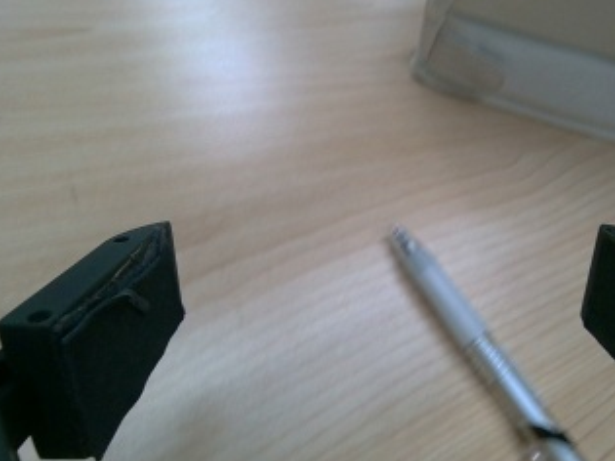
**In this picture, how far from the camera is the pen at (475, 348)? Don't guess: give not visible if it isn't shown.**
14.2cm

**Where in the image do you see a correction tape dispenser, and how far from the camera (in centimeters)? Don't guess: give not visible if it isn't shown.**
not visible

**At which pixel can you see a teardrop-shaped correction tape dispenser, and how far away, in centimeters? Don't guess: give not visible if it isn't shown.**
not visible

**Relative to the surface at (49, 235), how far back does the surface at (580, 131) sit?**
7.9cm

